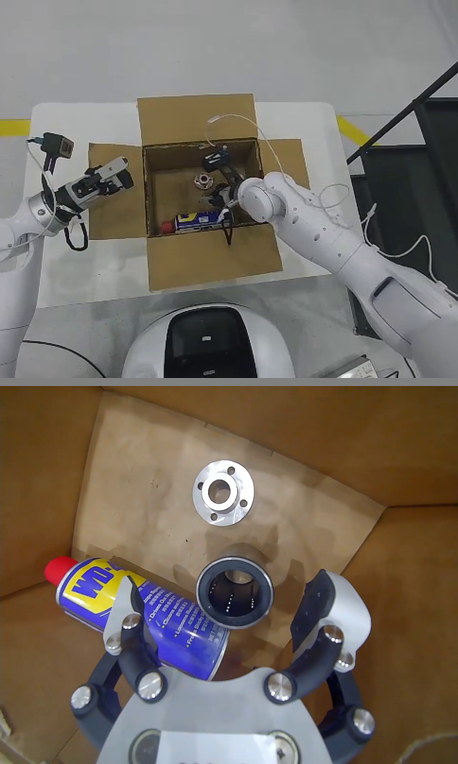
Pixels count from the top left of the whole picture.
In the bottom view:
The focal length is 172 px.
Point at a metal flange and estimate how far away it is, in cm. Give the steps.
Position in the image: (224, 492)
Edges: (223, 460), (223, 526)
Size in the image = 526 - 460 = 66 px
Real size ≈ 5.4 cm
Distance from the camera = focal length × real size / size in the image = 172 × 5.4 / 66 = 14.1 cm
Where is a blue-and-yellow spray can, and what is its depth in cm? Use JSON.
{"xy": [89, 587], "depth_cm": 14.2}
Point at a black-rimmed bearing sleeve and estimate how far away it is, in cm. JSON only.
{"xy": [233, 596], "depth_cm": 14.3}
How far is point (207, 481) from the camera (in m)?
0.133
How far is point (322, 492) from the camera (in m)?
0.138
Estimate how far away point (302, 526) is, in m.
0.148
